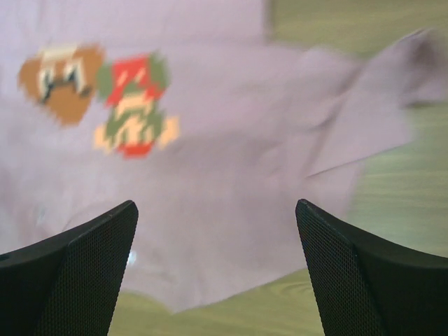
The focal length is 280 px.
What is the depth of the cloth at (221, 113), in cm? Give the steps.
Actual span ≈ 28.3 cm
Edges: (220, 299), (223, 14)
Apparent span = √((223 − 220)² + (299 − 14)²) = 285 px
Distance from the camera = focal length × actual span ÷ apparent span = 280 × 28.3 ÷ 285 = 27.8 cm
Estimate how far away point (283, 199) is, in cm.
25.8
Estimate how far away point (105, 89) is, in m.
0.300
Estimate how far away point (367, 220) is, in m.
0.240
